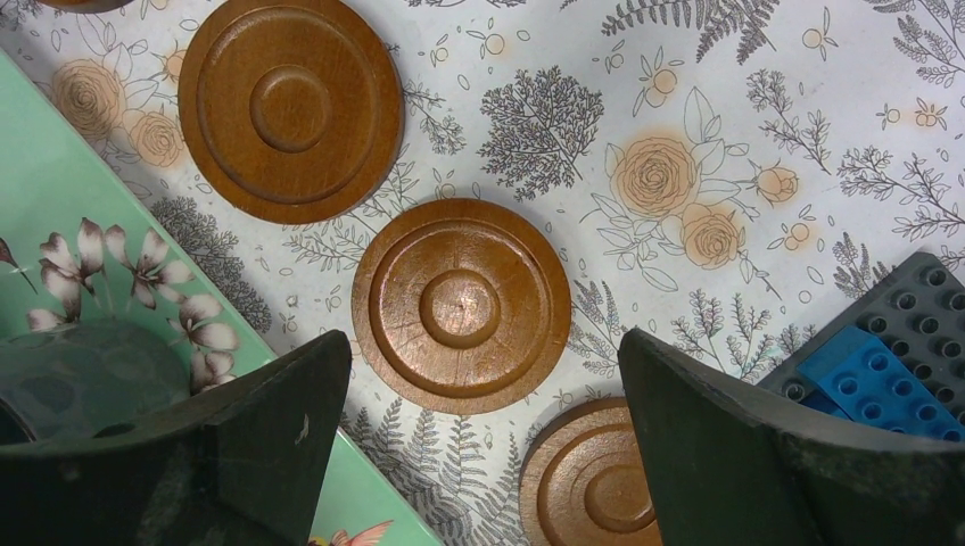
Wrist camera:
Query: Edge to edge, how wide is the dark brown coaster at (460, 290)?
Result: About 108 mm.
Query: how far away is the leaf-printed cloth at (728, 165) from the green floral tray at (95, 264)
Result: About 329 mm.
